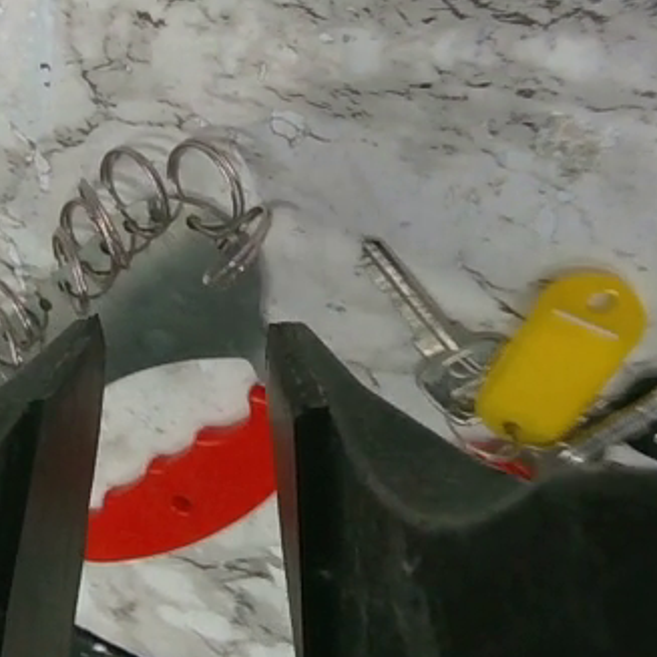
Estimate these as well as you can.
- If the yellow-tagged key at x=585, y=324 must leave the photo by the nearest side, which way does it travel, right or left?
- right
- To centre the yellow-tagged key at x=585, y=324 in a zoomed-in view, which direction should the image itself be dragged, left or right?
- left
